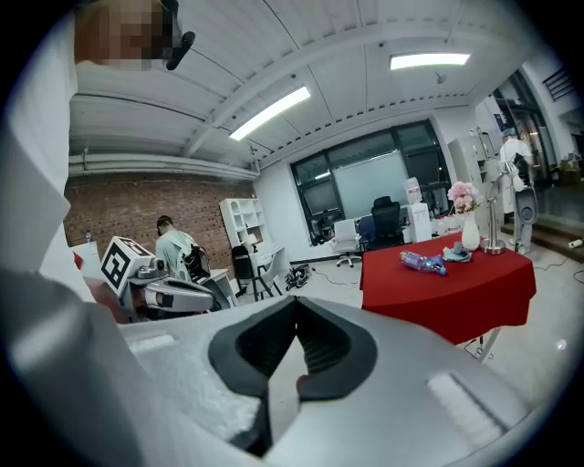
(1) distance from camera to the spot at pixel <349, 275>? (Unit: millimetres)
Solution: 2215 mm
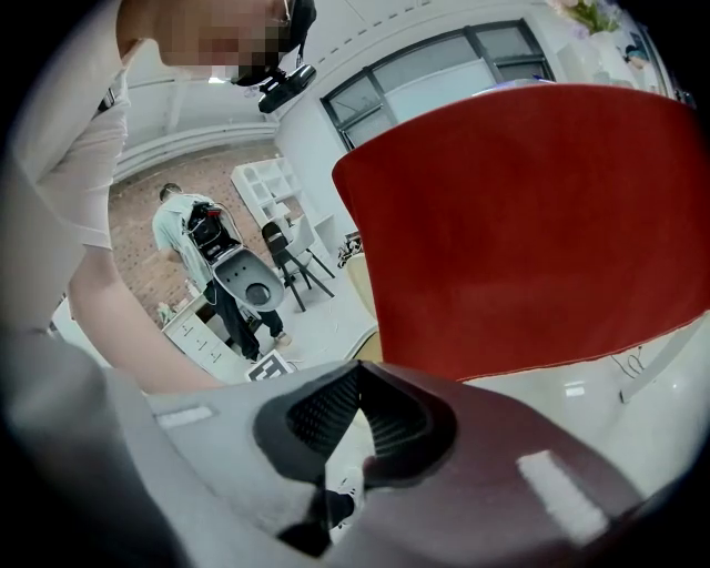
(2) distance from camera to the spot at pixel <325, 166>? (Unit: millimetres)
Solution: 2562 mm
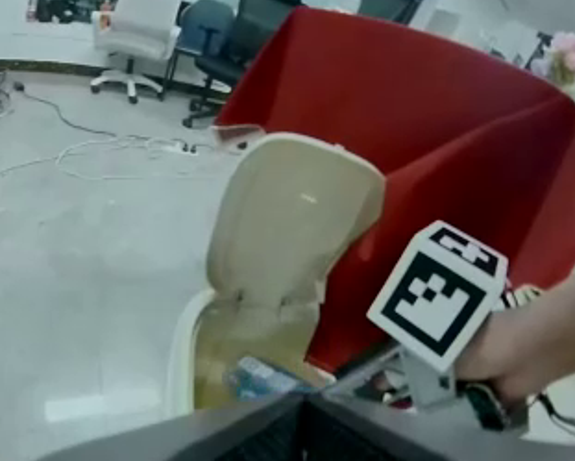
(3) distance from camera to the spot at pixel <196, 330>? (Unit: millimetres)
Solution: 326 mm
